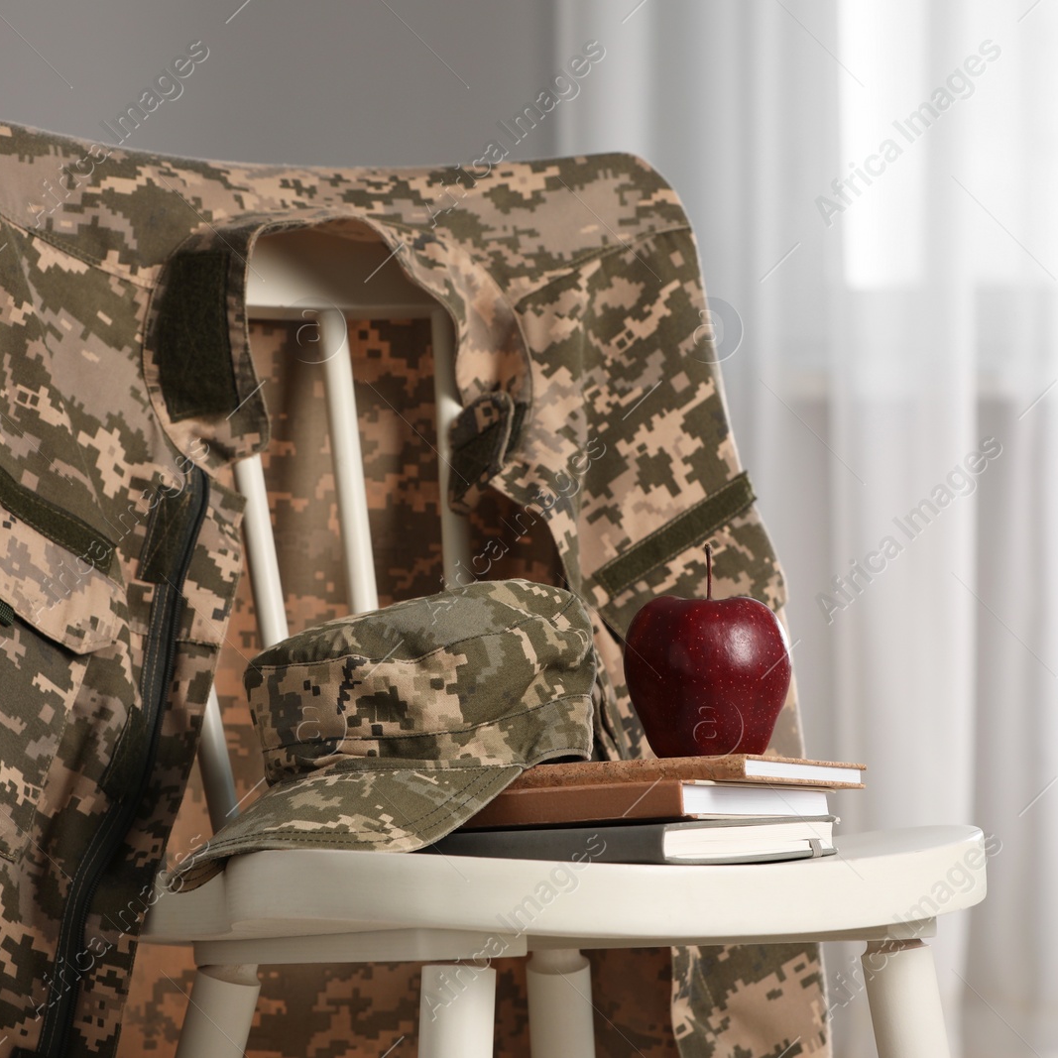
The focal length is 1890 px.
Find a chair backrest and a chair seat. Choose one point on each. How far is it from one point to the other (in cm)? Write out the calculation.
Chair backrest: at (321, 309), depth ≈ 119.9 cm
Chair seat: at (567, 896), depth ≈ 81.4 cm
Offset across the image ≈ 33.0 cm
Depth offset = 119.9 - 81.4 = 38.5 cm
Straight-line distance = √(offset across the image² + depth offset²) = √(33.0² + 38.5²) = 50.7 cm
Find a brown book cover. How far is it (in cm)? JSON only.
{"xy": [609, 804], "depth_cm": 86.2}
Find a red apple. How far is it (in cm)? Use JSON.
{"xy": [707, 673], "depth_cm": 97.9}
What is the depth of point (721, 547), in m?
1.180
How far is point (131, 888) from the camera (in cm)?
106.6
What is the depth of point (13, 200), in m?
1.108
